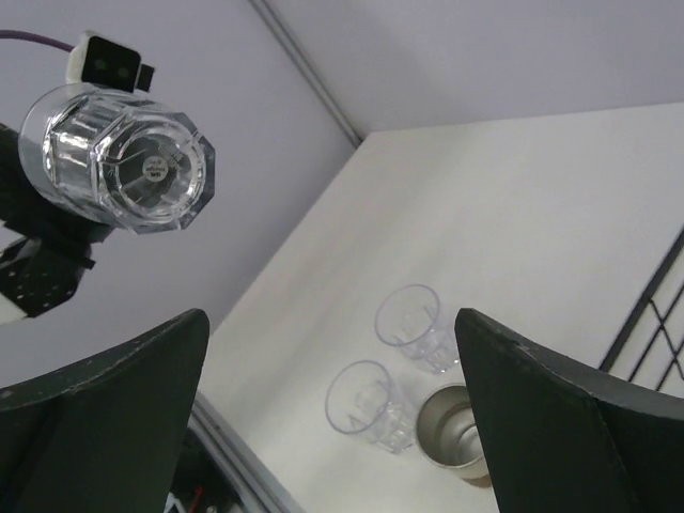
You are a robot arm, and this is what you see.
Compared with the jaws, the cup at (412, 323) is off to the right.
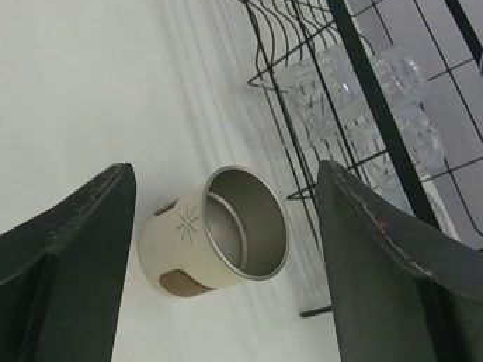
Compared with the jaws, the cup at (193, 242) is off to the left.
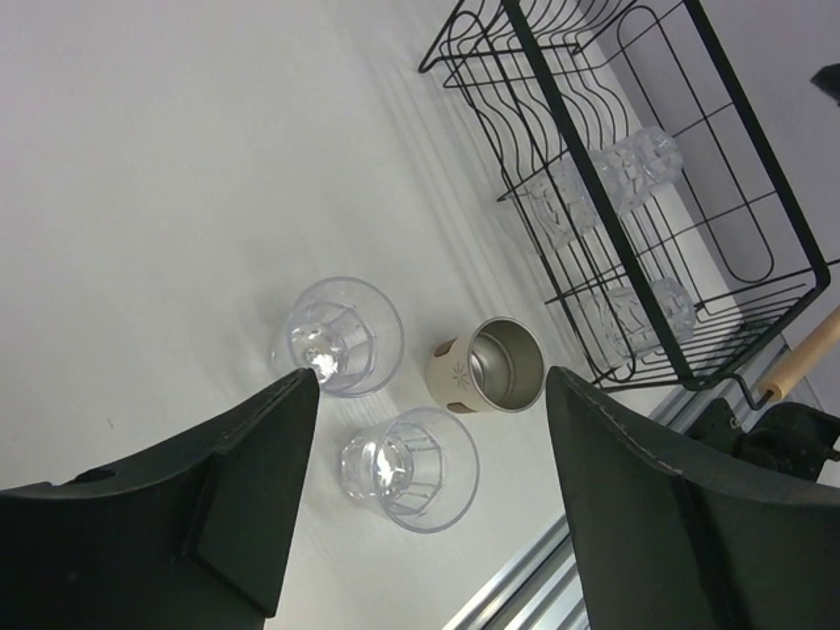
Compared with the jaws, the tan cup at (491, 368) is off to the right.
